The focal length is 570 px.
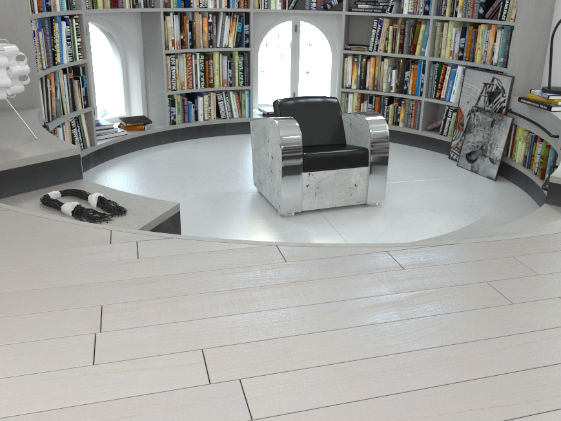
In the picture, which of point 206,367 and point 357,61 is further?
point 357,61

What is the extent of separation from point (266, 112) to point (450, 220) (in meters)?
2.79

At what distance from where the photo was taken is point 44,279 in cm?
168

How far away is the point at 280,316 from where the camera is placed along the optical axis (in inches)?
59.4

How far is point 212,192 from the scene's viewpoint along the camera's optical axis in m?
4.42

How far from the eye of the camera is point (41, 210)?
2.64m

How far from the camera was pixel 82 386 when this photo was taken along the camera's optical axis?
1244 mm

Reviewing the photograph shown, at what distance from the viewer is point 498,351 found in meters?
1.37

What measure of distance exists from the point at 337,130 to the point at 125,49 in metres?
2.55

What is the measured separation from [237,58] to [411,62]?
1765mm

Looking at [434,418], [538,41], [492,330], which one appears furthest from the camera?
[538,41]

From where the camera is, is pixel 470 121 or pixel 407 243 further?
pixel 470 121

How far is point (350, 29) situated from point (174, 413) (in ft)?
18.0

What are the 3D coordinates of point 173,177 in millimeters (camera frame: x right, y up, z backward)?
(-880, 269, -4735)

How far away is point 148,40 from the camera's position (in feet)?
18.1

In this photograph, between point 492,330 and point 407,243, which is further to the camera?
point 407,243

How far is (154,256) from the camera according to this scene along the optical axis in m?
1.83

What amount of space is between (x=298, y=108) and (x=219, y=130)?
6.20 feet

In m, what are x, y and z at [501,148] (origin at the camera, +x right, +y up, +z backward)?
(1.86, 0.52, -4.74)

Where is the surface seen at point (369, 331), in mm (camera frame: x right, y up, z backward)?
(226, -306, -1448)

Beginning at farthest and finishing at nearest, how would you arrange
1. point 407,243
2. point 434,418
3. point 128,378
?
1. point 407,243
2. point 128,378
3. point 434,418

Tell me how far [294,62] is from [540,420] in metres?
5.63

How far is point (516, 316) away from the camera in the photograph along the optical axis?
1520mm
